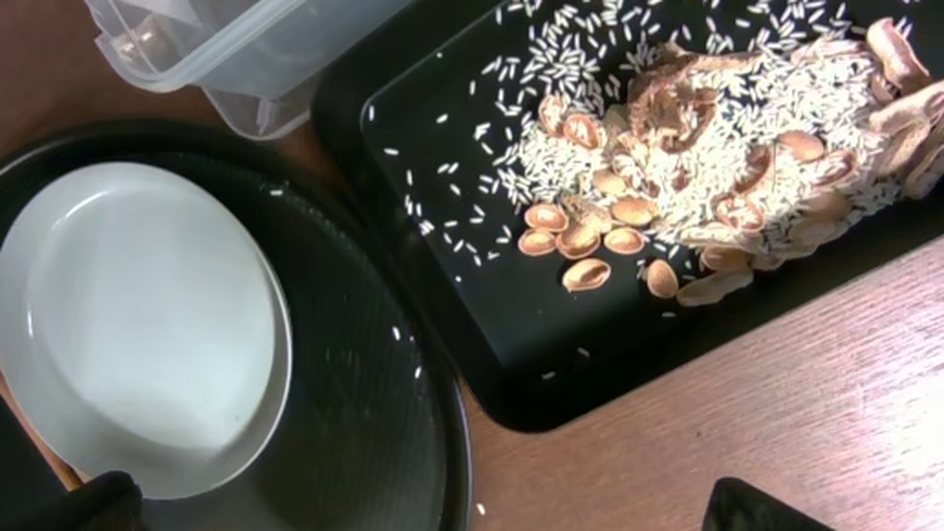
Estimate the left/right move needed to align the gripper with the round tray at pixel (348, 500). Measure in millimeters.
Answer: 41 mm left
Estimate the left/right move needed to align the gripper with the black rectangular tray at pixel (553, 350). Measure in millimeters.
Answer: 65 mm right
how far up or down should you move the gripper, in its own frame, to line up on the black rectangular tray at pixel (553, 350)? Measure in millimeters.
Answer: 79 mm down
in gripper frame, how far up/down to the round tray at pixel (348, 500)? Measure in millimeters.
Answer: 174 mm down
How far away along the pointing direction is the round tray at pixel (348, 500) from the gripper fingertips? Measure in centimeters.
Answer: 18.0 cm
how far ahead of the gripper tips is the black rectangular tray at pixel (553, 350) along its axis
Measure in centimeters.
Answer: 18.4 cm
